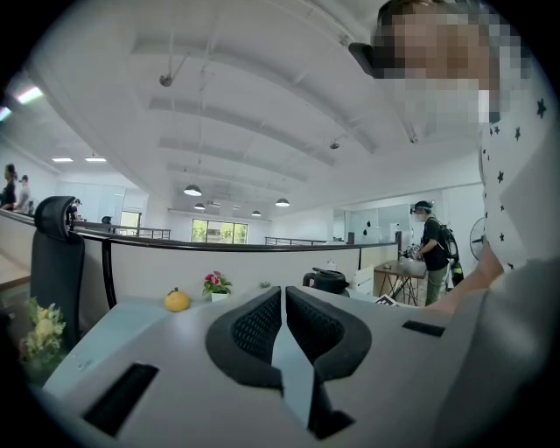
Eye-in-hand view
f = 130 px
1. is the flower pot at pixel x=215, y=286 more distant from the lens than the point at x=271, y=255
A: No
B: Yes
A: No
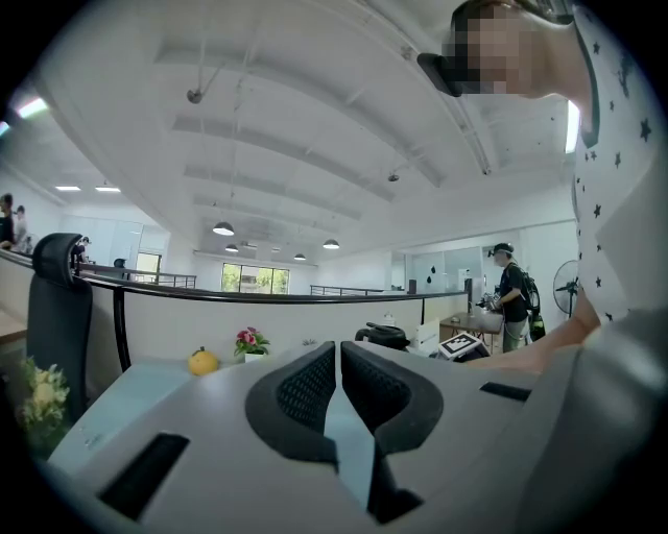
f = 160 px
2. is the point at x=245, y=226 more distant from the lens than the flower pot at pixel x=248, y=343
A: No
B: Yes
B: Yes
